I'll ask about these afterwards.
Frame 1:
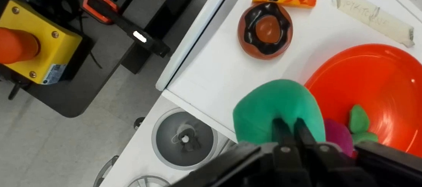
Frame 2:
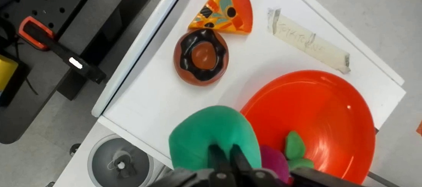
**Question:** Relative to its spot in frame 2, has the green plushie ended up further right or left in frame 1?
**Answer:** right

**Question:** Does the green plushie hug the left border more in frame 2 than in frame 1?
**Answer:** yes

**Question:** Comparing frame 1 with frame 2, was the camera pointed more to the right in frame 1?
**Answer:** no

